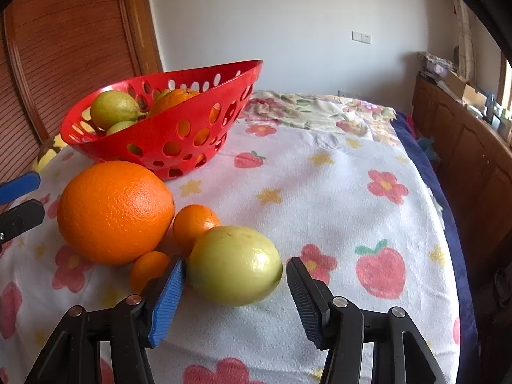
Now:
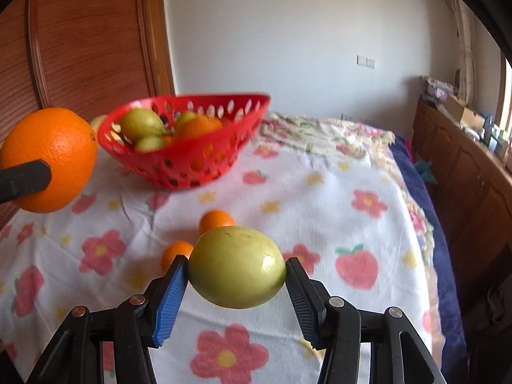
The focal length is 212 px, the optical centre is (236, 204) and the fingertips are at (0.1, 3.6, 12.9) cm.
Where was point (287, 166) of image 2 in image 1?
[288, 145]
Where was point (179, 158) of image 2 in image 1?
[150, 141]
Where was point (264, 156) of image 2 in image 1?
[259, 134]
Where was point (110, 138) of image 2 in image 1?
[79, 128]
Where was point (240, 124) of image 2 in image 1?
[225, 94]
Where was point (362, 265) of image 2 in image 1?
[388, 268]
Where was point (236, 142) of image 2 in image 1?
[222, 116]
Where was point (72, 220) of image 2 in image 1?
[47, 226]
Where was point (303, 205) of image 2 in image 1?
[311, 192]
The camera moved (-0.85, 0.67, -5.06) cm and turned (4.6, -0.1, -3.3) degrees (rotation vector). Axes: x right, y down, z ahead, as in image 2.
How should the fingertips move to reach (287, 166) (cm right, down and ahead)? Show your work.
In image 1: (288, 145)
Lens distortion: small
Corrected for the turn = (288, 145) rotated by (-4.6, 0.1, 3.3) degrees = (290, 166)
Shift in x = 290 - 287 = 3 px, too small to triangulate
Depth: about 30.3 cm
Right of the camera: about 7.6 cm
Down from the camera: about -5.5 cm
Offset = (right, down, depth) - fingertips = (7.6, -5.5, 30.3) - (0.1, 3.6, 12.9) = (7.5, -9.1, 17.4) cm
Would closing now pinch that exact spot? no
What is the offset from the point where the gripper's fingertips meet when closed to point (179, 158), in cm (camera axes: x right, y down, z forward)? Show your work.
In image 1: (150, 141)
Lens distortion: too large to triangulate
Depth: about 19.5 cm
Right of the camera: about -5.4 cm
Down from the camera: about -4.4 cm
Offset = (right, down, depth) - fingertips = (-5.4, -4.4, 19.5) - (0.1, 3.6, 12.9) = (-5.5, -8.0, 6.6) cm
Would closing now pinch that exact spot? no
